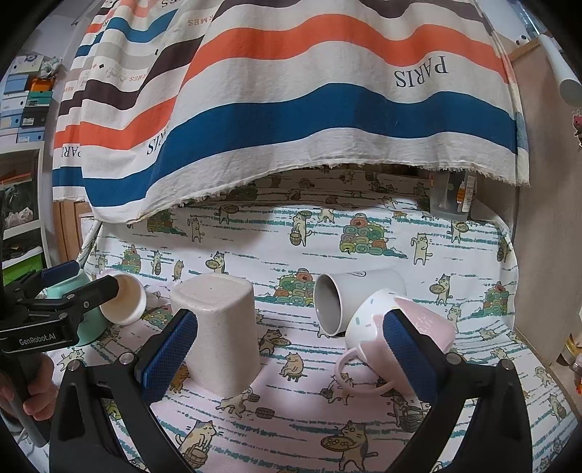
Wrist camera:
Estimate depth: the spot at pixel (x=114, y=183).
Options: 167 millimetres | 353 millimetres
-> 353 millimetres
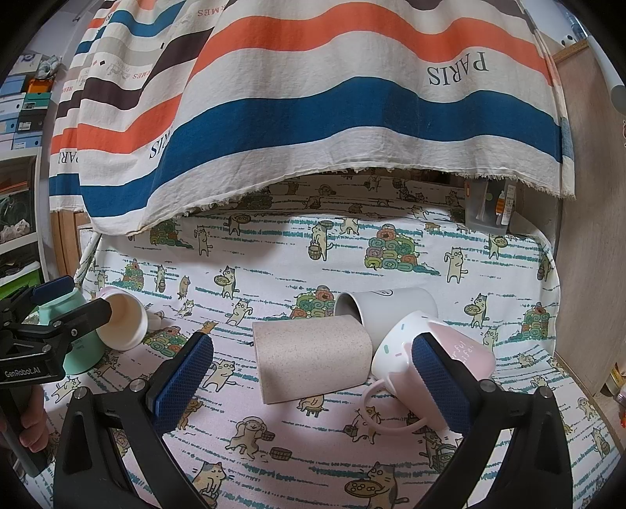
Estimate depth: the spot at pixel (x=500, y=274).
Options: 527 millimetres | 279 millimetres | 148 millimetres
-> 279 millimetres
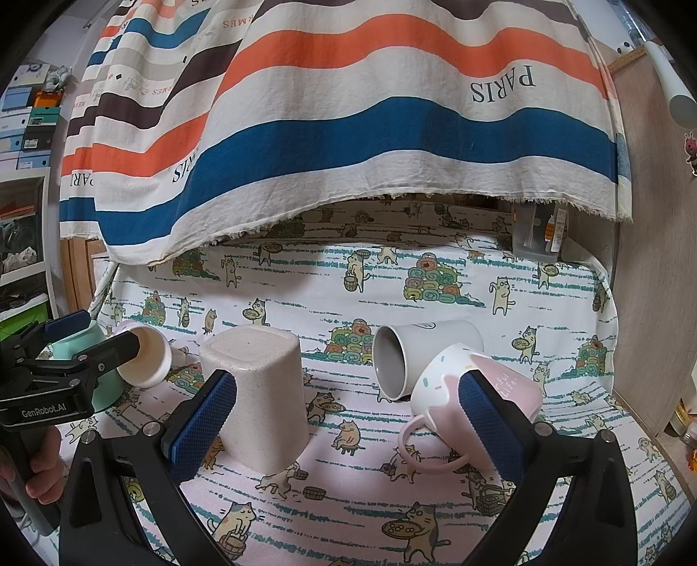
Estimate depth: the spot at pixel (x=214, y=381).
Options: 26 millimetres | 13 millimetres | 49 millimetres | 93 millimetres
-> 93 millimetres
